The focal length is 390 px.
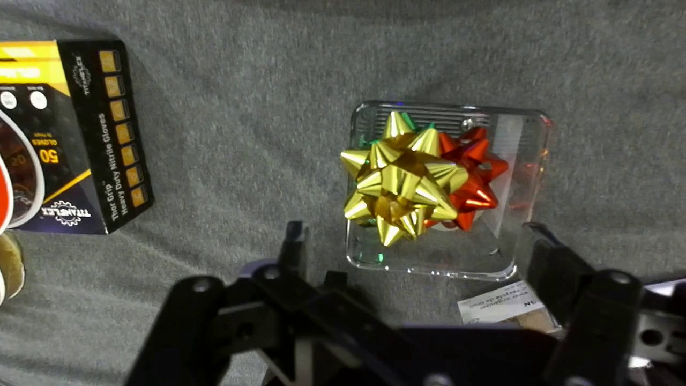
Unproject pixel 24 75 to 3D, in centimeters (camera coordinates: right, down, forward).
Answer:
(-19.9, -7.5, 24.6)

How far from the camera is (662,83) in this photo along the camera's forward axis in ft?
0.829

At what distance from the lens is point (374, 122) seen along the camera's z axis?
0.211m

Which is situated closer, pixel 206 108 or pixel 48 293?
pixel 206 108

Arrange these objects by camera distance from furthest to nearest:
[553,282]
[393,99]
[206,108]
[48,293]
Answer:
[48,293] > [206,108] > [393,99] > [553,282]

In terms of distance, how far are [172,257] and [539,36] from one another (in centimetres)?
33.7

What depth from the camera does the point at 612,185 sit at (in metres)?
0.282

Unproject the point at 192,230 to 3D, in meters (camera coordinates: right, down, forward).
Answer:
(-0.131, 0.031, 0.343)

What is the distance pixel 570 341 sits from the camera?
80 millimetres

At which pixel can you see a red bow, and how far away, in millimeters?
(477, 195), 227 millimeters

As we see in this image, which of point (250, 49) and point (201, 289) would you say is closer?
point (201, 289)

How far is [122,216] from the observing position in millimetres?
299

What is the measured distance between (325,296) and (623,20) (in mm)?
265

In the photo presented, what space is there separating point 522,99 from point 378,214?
137 millimetres

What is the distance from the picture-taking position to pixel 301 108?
291mm

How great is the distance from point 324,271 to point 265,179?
0.309 feet

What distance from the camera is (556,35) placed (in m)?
0.250

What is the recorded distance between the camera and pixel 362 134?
21.5 centimetres

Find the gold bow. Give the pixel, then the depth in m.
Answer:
[399, 182], 0.200 m

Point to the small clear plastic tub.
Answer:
(474,254)
